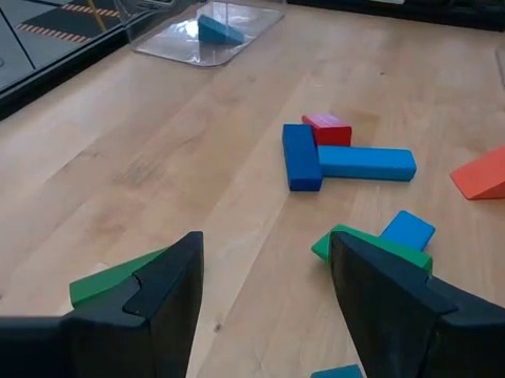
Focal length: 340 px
Which way does the blue block seen at (x=347, y=162) slide in the picture if it's pulled toward the green block seen at (x=89, y=287), left or right?
Left.
Should someone push the blue block seen at (x=347, y=162) rightward, as the camera sees it, to bring it within the gripper's reach?
No.
